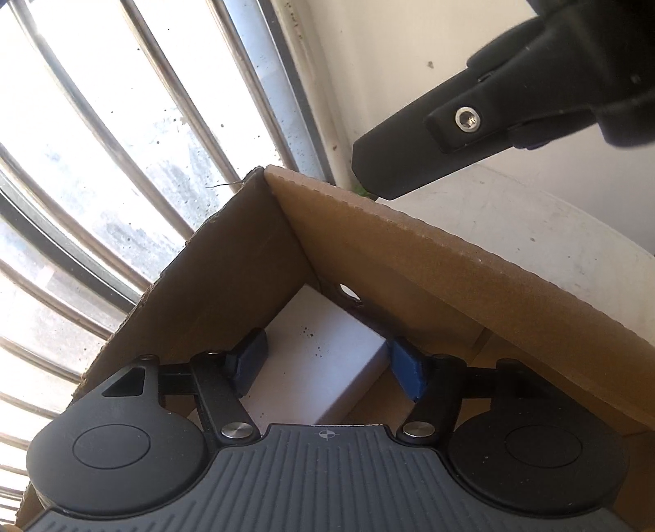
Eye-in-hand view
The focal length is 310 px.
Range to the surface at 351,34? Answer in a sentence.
The camera is separated from the surface at 351,34 by 48.9cm.
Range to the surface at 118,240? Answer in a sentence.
The camera is separated from the surface at 118,240 by 40.4cm.
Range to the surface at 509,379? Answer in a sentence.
The camera is separated from the surface at 509,379 by 7.6cm.
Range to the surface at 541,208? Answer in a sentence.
The camera is separated from the surface at 541,208 by 21.9cm.
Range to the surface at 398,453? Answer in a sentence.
The camera is separated from the surface at 398,453 by 5.3cm.
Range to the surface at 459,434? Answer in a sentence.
The camera is separated from the surface at 459,434 by 5.6cm.
